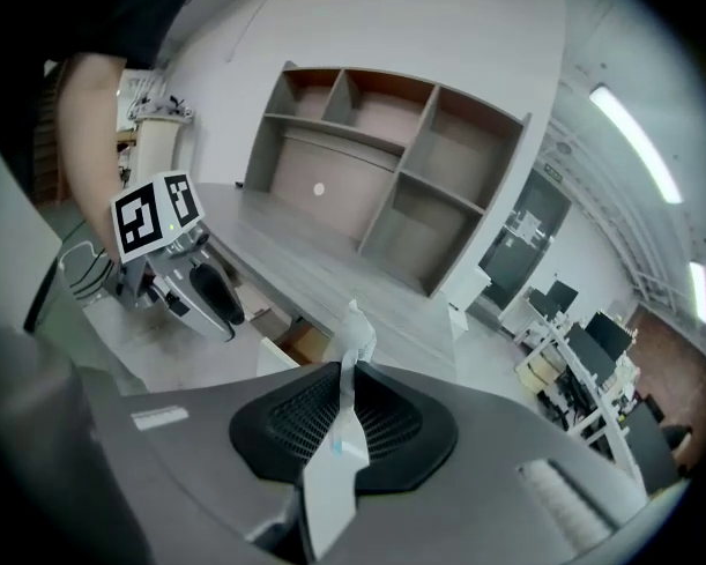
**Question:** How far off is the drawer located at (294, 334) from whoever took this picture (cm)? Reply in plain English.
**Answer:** From the viewpoint of this photo, the drawer located at (294, 334) is 30 centimetres away.

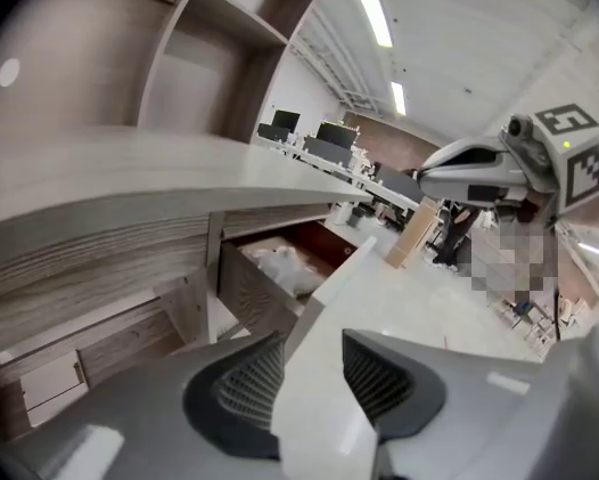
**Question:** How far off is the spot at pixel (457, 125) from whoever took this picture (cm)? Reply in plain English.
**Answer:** From the viewpoint of this photo, the spot at pixel (457, 125) is 244 centimetres away.

